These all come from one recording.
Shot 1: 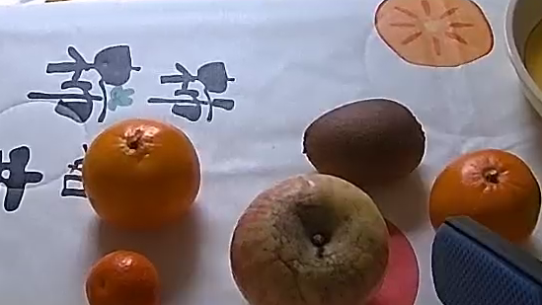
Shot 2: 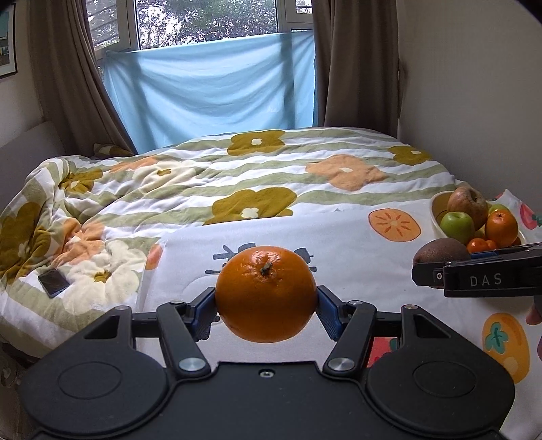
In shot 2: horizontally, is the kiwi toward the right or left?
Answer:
Right.
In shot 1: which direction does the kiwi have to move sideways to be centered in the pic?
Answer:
Left.
